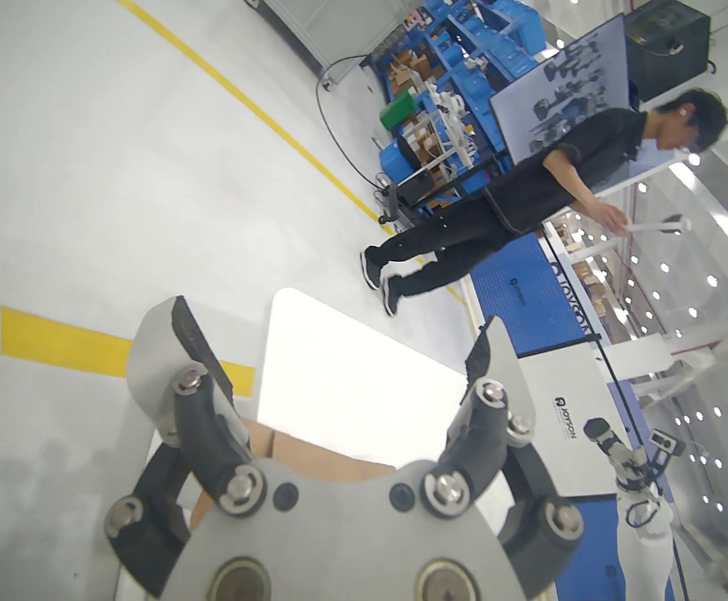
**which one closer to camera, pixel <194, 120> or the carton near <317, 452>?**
Looks like the carton near <317, 452>.

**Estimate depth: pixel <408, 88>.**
Estimated at 4131 mm.

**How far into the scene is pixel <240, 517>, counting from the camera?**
The depth is 52 mm.

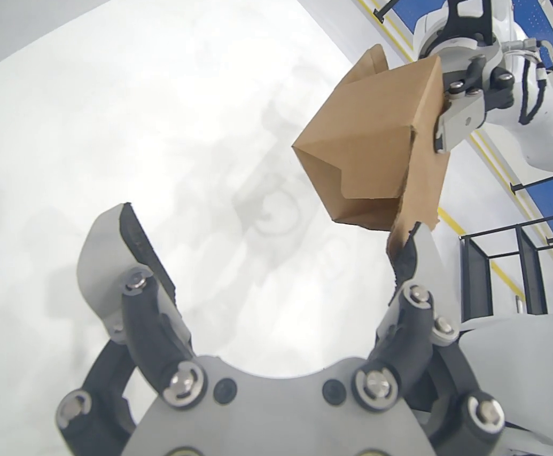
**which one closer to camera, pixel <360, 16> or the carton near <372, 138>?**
Looks like the carton near <372, 138>.

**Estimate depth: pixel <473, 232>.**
Estimated at 2178 mm.

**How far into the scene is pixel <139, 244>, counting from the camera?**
The depth is 94 mm.

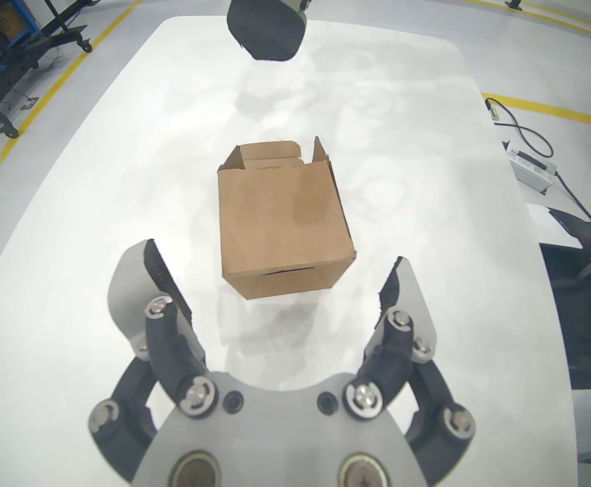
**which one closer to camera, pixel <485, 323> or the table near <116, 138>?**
Looks like pixel <485, 323>.

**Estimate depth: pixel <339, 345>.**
Estimated at 188 mm.

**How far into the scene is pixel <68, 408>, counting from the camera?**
The depth is 163 mm.

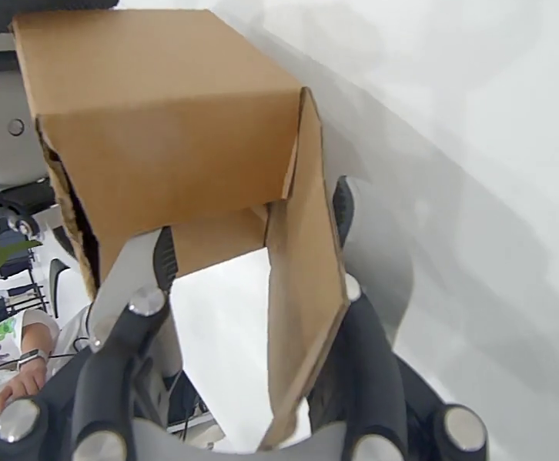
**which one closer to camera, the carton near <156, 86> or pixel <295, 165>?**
Looks like the carton near <156, 86>.

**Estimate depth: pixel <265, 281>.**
Estimated at 226 mm.

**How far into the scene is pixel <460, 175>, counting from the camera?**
The depth is 114 mm.

